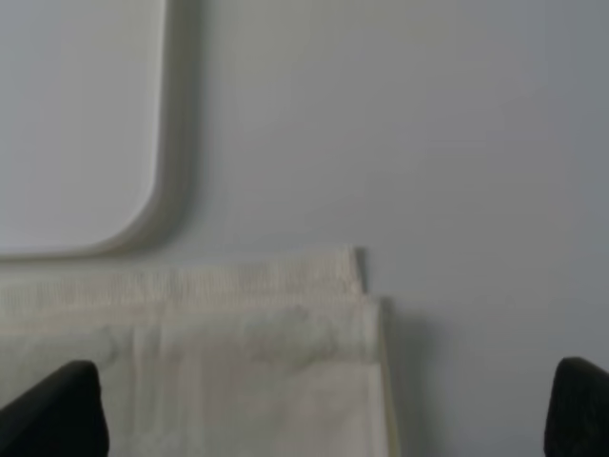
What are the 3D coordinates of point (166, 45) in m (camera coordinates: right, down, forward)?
(-0.073, -0.098, 0.308)

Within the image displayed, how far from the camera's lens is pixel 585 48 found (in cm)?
29.3

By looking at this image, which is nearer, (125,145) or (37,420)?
(37,420)

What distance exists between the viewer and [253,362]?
0.810ft

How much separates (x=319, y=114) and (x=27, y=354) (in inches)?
6.84

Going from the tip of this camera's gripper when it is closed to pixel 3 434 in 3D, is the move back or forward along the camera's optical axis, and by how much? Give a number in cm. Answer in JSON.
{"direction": "back", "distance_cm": 3.2}

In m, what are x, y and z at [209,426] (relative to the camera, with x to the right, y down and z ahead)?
(-0.040, 0.080, 0.240)

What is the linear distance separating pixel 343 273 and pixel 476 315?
0.060 meters

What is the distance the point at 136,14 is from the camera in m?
0.325

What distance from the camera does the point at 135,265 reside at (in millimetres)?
268

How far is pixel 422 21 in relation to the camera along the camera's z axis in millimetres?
306

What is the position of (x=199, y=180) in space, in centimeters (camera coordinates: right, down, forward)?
(-5.2, -2.5, 28.2)

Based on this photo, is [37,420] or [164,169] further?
[164,169]

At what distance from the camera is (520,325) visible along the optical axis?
0.246 metres

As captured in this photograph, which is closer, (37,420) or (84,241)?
(37,420)

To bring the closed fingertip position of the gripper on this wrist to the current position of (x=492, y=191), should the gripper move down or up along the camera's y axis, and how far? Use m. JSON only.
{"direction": "up", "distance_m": 0.048}

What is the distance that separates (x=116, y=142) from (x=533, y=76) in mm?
212

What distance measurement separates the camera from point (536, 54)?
0.294m

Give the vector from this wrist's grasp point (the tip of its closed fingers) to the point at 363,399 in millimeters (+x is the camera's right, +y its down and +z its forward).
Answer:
(21, 39, 118)

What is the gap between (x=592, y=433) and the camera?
101 mm

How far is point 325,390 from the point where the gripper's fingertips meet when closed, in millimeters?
126

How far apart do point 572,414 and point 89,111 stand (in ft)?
0.897

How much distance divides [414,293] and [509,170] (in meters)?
0.075

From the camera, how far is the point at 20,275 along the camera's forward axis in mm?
271

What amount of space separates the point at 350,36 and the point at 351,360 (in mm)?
169
